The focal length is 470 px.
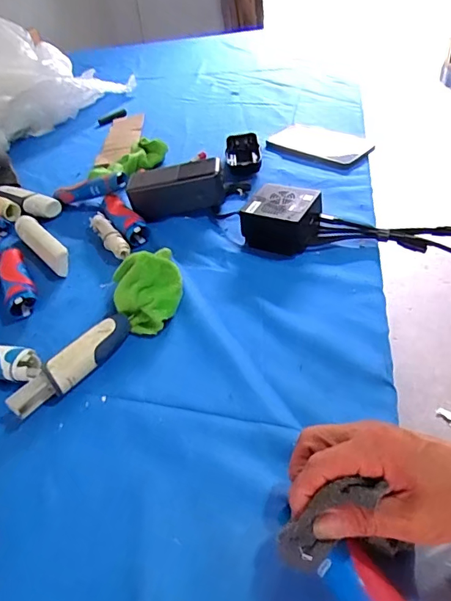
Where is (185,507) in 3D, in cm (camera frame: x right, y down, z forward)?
(-2.9, 15.1, 34.1)

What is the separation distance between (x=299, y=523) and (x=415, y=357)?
1.01 meters

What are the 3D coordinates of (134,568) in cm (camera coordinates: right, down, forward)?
(-6.2, 18.4, 32.0)

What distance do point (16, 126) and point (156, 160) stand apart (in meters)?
0.36

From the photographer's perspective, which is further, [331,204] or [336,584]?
[331,204]

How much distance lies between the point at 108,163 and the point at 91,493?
58.1 centimetres

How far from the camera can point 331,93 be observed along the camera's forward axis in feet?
2.91

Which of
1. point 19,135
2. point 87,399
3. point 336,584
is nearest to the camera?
point 336,584

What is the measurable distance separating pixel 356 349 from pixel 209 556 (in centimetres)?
21.5

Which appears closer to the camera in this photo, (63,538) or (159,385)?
(63,538)

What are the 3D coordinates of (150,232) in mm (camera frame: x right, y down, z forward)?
(-98, -88, 606)

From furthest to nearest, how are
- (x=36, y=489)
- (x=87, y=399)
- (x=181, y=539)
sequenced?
(x=87, y=399) → (x=36, y=489) → (x=181, y=539)

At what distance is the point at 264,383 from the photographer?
41.6 centimetres

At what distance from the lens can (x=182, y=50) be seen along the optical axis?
126.8 cm

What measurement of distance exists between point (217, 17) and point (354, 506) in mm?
2381

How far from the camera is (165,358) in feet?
1.50

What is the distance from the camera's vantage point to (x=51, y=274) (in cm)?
57.3

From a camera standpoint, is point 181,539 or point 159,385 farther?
point 159,385

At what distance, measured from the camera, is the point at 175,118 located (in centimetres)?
91.7

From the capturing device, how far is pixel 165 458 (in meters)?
0.37

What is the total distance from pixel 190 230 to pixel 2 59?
1.868 ft

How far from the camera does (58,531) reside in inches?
13.58

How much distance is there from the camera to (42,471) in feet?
1.25
